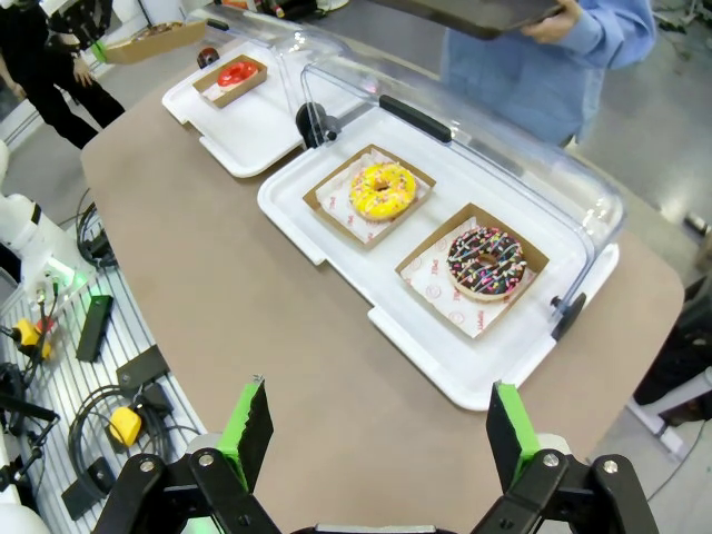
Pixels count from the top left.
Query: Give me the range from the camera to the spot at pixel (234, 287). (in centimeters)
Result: 54.7
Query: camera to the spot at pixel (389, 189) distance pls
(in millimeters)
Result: 535
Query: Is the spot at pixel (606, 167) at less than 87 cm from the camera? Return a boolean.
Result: False
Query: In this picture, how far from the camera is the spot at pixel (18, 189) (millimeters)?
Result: 2458
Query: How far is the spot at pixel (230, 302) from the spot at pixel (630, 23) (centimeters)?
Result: 70.6
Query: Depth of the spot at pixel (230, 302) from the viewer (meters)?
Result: 0.537
